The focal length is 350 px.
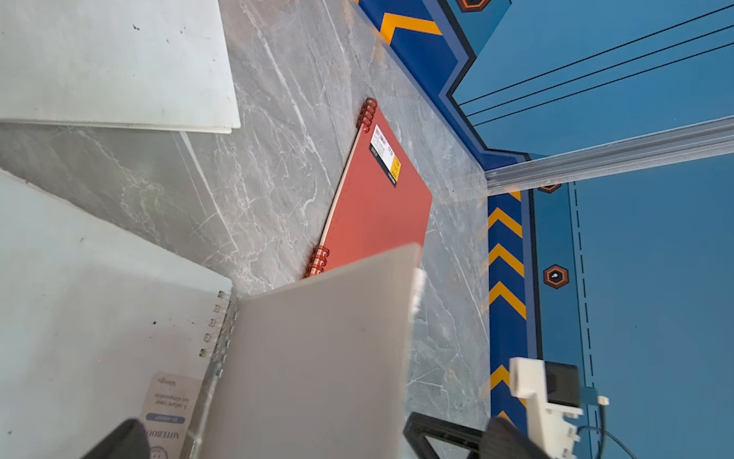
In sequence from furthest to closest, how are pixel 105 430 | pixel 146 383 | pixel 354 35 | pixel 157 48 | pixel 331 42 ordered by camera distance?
pixel 354 35, pixel 331 42, pixel 157 48, pixel 146 383, pixel 105 430

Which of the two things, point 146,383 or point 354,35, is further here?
point 354,35

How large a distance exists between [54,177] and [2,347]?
0.083 m

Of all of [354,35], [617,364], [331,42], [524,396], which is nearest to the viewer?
[524,396]

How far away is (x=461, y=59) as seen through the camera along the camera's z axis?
0.580 m

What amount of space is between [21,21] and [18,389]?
17.2 centimetres

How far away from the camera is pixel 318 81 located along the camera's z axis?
36.9cm

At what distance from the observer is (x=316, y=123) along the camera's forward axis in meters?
0.358

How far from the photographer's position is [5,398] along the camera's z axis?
0.461 ft

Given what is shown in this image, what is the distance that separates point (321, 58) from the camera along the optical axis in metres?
0.377

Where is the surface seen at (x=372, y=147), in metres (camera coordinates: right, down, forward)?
(0.002, -0.092, 0.431)

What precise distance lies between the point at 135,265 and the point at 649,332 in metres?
0.785

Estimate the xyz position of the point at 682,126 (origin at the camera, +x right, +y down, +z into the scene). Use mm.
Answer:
(538, -166, 701)

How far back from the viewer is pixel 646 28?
52.5cm

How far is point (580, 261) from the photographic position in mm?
755

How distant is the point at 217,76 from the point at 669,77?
664 mm

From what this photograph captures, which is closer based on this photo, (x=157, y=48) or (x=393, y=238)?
(x=157, y=48)

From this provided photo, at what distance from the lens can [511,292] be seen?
798mm

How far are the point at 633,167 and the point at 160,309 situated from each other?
2.777ft

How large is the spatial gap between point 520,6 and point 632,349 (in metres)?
0.557

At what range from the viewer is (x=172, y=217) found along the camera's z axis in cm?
22.1

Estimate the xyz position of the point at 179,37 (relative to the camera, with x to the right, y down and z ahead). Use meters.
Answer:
(-0.131, -0.125, 0.231)

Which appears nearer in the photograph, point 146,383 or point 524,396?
point 146,383
